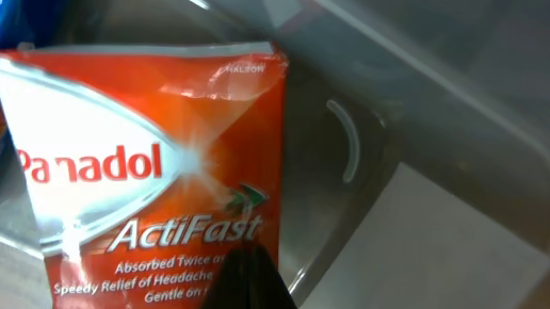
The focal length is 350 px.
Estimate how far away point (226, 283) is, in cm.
7.0
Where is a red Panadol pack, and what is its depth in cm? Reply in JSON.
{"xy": [146, 123], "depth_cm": 8.3}
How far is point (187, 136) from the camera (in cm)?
8.5
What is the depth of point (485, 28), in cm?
11.9
